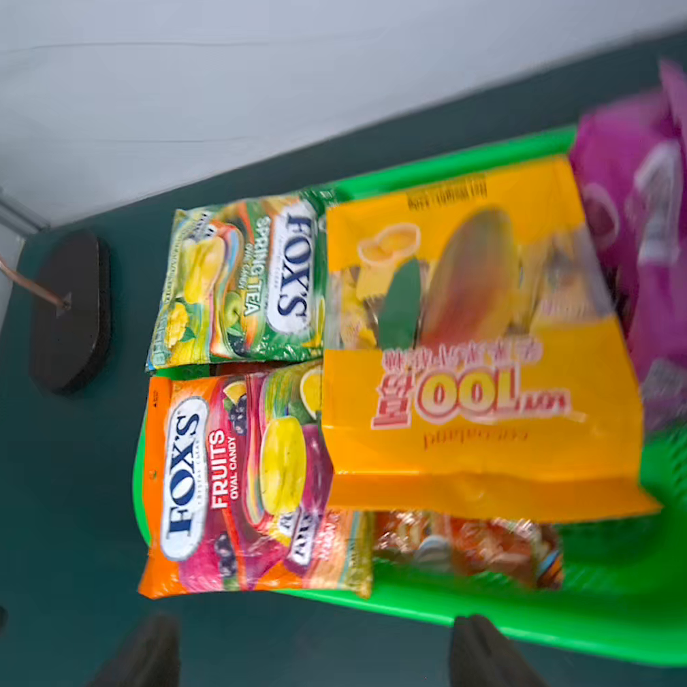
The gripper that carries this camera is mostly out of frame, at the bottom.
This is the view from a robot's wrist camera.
Check whether the orange bag at [246, 485] sits less than 0.077 meters away from the jaw tips. Answer: no
Along the gripper's pointing direction, how far is the fingertip plane from the purple bag at [685, 244] in metres? Answer: 0.129
To point the jaws dead-on at the green bag at [246, 281], how much should they move horizontally and vertically in the gripper frame in metres? Use signs: + is right and up. Answer: [-0.039, +0.007]
What's the remaining forward stroke to the yellow bag at [478, 351] in metres? Answer: 0.128
